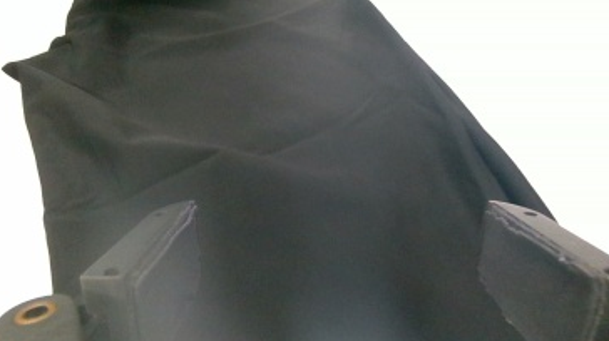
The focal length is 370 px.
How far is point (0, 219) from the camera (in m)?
0.178
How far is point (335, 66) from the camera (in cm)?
20.3
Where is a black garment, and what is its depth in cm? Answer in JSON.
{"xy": [258, 106], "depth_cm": 19.1}
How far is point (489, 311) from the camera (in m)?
0.123
